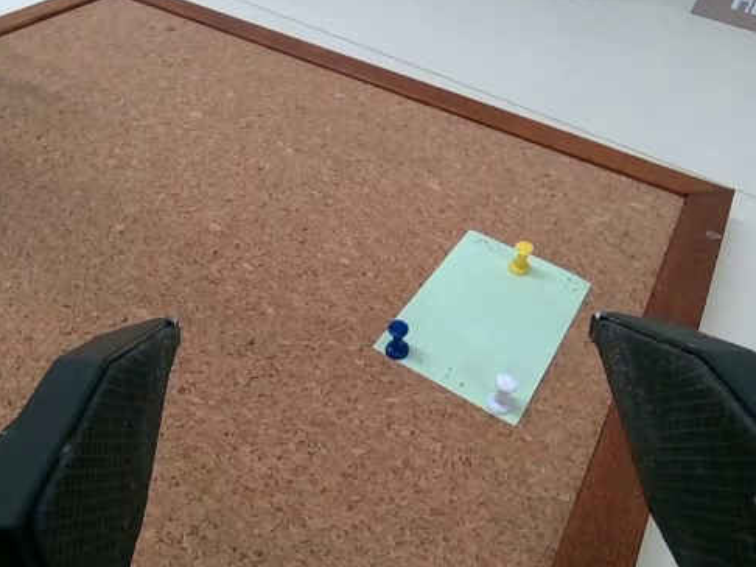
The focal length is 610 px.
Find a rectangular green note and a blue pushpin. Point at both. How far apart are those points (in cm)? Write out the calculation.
Rectangular green note: at (483, 323), depth ≈ 20.9 cm
Blue pushpin: at (397, 349), depth ≈ 19.6 cm
Gap across the image ≈ 3.2 cm
Depth gap = 20.9 − 19.6 = 1.3 cm
Total distance = √(gap across the image² + depth gap²) = √(3.2² + 1.3²) = 3.5 cm
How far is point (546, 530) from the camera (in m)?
0.159
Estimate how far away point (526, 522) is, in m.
0.160
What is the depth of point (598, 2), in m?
0.466
